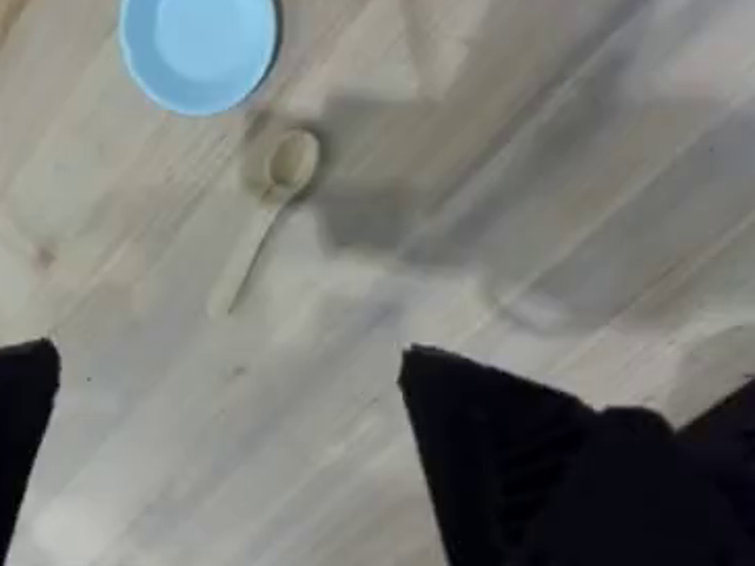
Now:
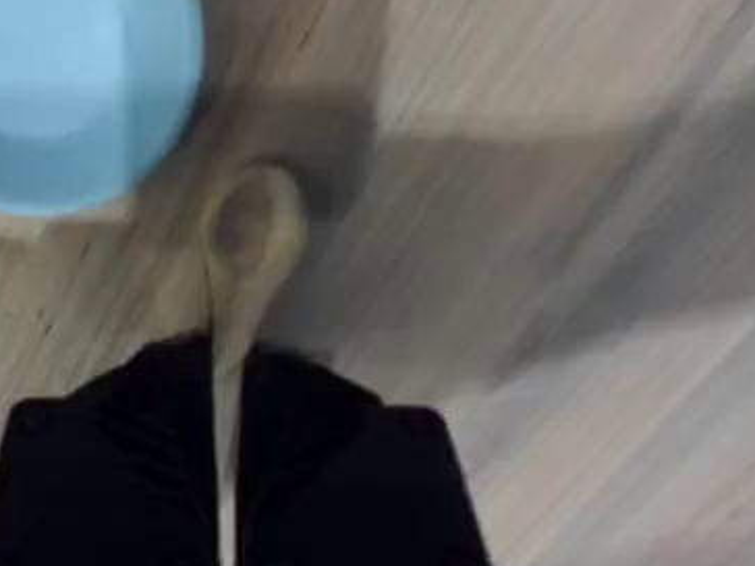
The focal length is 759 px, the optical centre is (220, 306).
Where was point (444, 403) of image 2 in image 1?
[364, 276]
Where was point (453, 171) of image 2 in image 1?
[388, 142]
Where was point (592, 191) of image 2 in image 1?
[459, 171]
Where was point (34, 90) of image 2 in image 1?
[196, 54]
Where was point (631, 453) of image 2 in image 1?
[467, 339]
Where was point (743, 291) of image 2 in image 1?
[539, 251]
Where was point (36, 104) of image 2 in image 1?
[195, 61]
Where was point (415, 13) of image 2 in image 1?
[381, 57]
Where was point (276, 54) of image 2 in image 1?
[312, 63]
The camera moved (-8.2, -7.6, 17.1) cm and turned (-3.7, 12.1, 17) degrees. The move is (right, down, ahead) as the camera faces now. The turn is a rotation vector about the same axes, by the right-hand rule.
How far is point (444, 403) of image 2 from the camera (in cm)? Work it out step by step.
Match in image 1: (364, 276)
Lens distortion: small
Corrected for the turn = (364, 276) rotated by (3.7, -12.1, -17) degrees = (183, 211)
Shift in x = 183 − 444 = -261 px
Pixels from centre = 183 − 220 = -37 px
Depth = (focal length × move right − pixels from centre × move ahead) / shift = (759 × (-8.2) − (-37) × 17.1) / (-261) = (-6223.8 − (-632.7)) / (-261) = -5591.1 / (-261) = 21.4 cm
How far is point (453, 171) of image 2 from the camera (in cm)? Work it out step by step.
Match in image 1: (388, 142)
Lens distortion: small
Corrected for the turn = (388, 142) rotated by (3.7, -12.1, -17) degrees = (167, 75)
Shift in x = 167 − 453 = -286 px
Pixels from centre = 167 − 220 = -53 px
Depth = (focal length × move right − pixels from centre × move ahead) / shift = (759 × (-8.2) − (-53) × 17.1) / (-286) = (-6223.8 − (-906.3)) / (-286) = -5317.5 / (-286) = 18.6 cm
